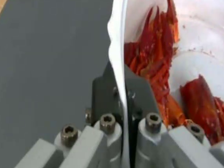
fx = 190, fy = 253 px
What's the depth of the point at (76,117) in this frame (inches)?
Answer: 7.5 in.
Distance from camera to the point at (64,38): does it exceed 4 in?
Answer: Yes.
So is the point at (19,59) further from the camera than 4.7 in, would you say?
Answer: Yes.
